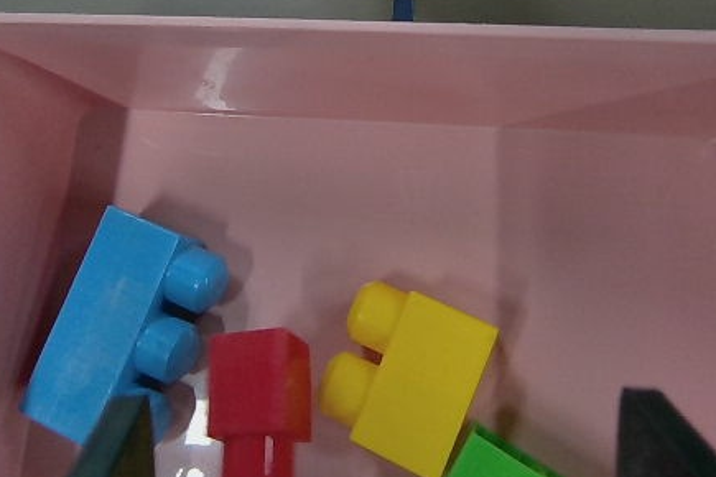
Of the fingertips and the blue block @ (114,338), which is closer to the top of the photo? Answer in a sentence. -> The blue block @ (114,338) is closer to the top edge than the fingertips.
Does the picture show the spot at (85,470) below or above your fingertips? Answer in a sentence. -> The spot at (85,470) appears below the fingertips in the picture.
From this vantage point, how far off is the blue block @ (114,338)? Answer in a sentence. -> Measured from the camera, the blue block @ (114,338) is 0.320 meters away.
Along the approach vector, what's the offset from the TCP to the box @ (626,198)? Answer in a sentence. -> Along the tool axis, the box @ (626,198) sits beyond the tool tip by 0.174 meters.
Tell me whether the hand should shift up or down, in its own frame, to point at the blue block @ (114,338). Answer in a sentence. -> In the gripper frame, pointing straight at the blue block @ (114,338) requires the gripper to move down.
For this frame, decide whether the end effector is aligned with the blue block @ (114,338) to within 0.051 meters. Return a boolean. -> false
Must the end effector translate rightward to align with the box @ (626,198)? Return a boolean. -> true
